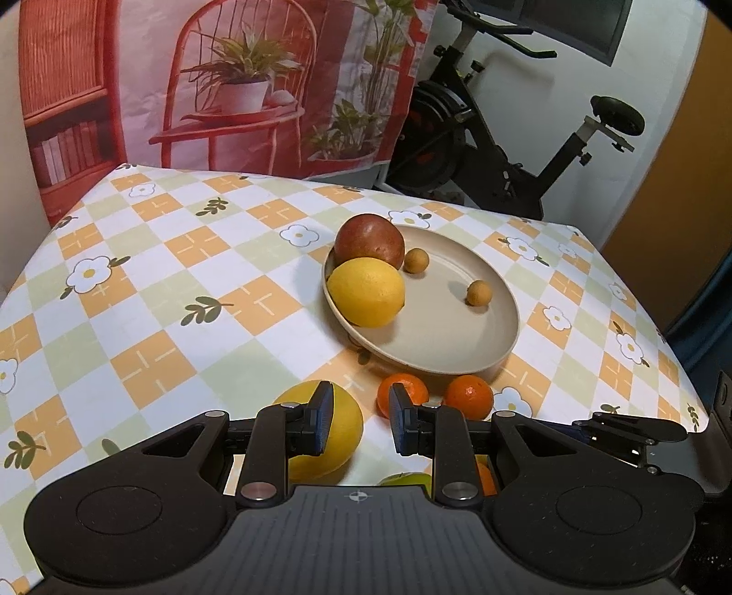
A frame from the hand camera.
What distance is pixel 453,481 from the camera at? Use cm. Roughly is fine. 6
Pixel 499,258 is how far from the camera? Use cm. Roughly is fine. 43
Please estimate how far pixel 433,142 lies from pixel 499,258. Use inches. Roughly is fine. 40
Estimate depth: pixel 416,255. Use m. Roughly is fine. 0.34
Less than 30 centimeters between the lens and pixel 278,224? No
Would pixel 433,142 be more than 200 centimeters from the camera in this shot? No
